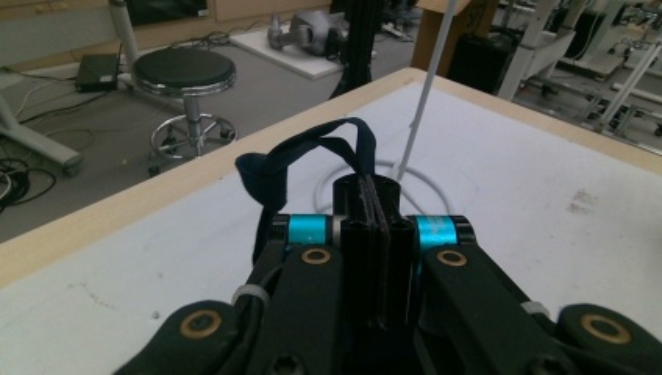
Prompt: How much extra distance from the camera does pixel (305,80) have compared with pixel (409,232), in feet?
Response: 6.6 ft

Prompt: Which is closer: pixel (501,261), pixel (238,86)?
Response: pixel (501,261)

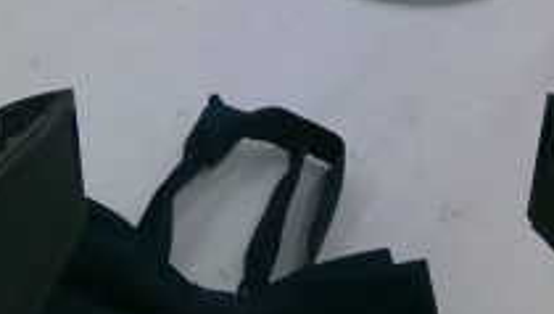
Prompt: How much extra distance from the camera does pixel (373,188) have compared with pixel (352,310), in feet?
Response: 0.2 ft

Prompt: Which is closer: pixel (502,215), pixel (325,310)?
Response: pixel (325,310)

